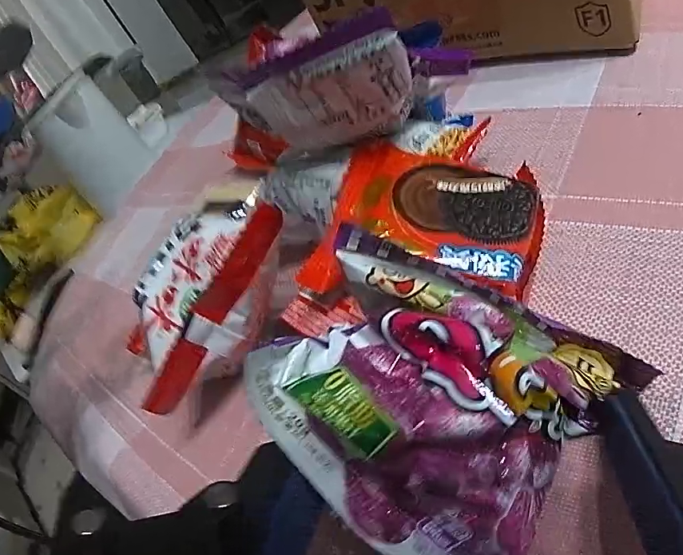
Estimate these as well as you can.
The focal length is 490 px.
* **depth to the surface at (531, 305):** 16.3cm
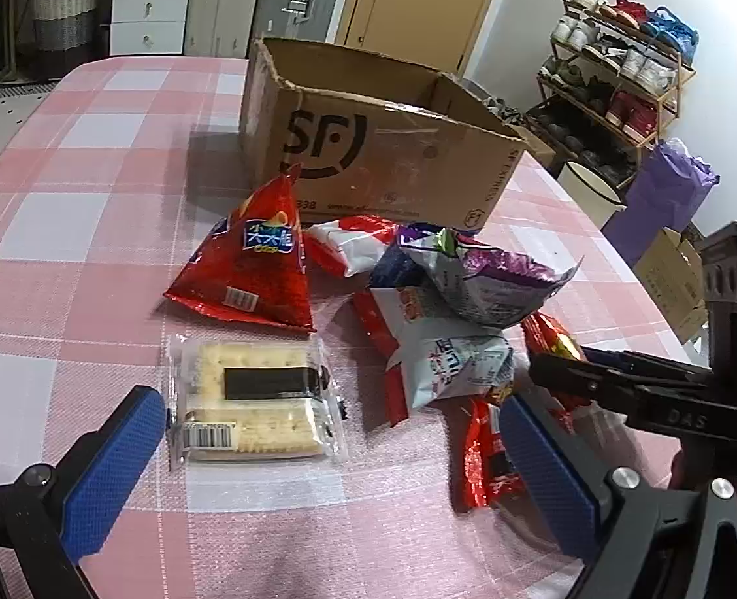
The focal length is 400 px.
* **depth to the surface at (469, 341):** 24.7cm
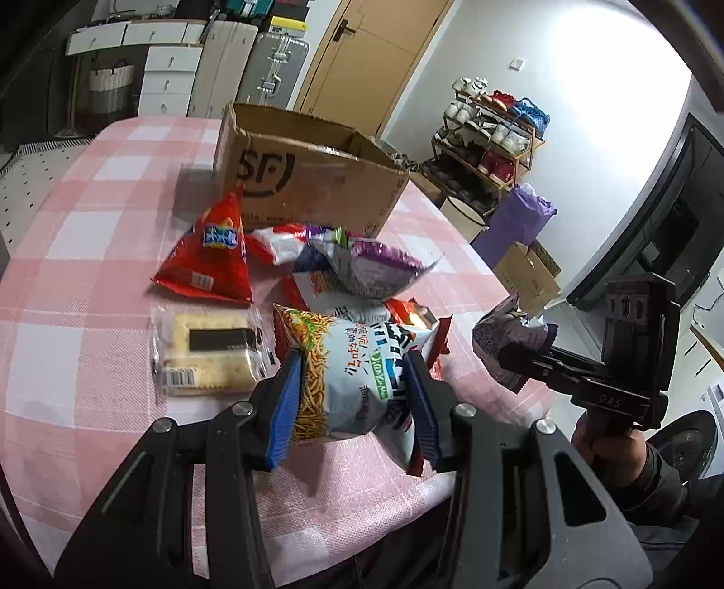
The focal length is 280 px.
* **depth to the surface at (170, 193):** 32.7cm
